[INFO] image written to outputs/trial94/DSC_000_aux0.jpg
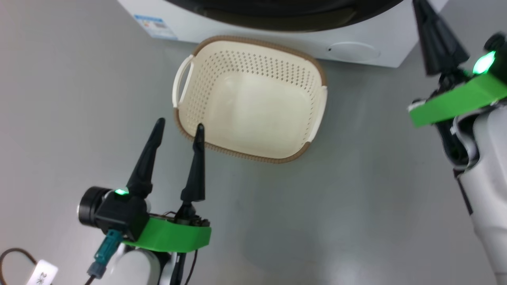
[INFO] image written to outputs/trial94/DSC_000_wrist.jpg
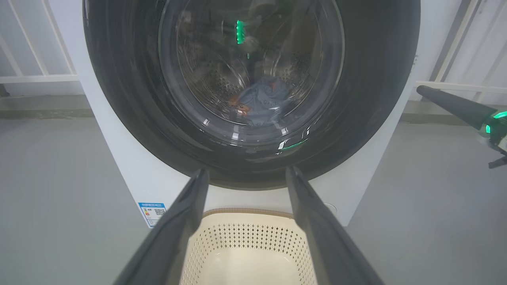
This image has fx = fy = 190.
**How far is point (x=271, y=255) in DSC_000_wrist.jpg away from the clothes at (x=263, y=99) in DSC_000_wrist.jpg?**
Approximately 39.0 centimeters.

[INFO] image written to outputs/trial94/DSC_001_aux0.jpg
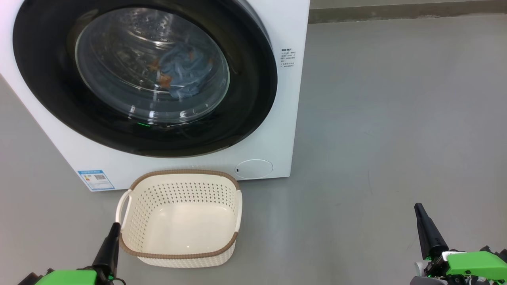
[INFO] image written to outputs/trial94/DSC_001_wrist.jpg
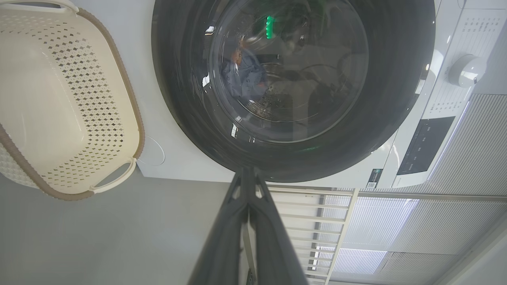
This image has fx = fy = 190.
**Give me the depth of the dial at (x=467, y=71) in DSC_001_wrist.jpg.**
Depth: 30.6 centimeters.

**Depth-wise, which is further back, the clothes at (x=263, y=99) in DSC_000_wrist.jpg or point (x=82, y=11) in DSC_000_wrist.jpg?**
The clothes at (x=263, y=99) in DSC_000_wrist.jpg is further.

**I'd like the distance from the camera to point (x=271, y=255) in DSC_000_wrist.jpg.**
The camera is 49.1 centimeters from point (x=271, y=255) in DSC_000_wrist.jpg.

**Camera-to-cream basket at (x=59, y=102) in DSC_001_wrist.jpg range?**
It's about 37.5 centimeters away.

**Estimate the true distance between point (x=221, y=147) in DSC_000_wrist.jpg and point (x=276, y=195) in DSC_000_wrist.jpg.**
Around 18.7 centimeters.

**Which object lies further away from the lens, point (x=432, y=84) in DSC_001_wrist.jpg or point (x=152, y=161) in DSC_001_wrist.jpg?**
Farther: point (x=152, y=161) in DSC_001_wrist.jpg

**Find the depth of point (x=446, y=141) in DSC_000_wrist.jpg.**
98.3 centimeters.

